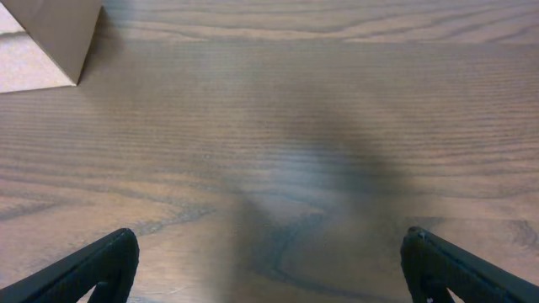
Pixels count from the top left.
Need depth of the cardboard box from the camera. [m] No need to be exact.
0.22
